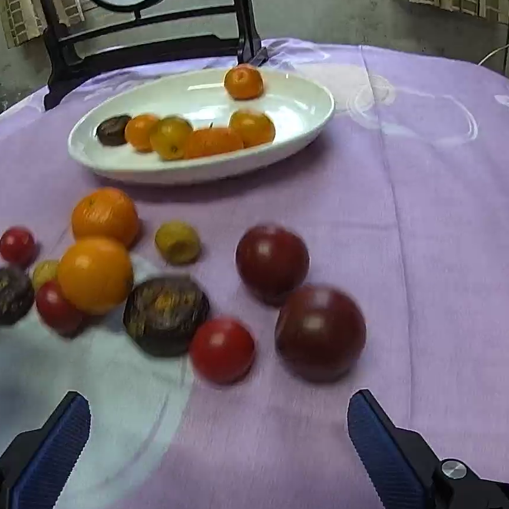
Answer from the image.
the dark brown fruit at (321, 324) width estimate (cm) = 3.9
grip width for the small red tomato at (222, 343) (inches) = 1.1
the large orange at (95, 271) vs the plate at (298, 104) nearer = large orange
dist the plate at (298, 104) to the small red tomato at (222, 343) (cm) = 29.3
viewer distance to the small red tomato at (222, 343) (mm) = 154
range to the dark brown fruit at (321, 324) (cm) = 14.3
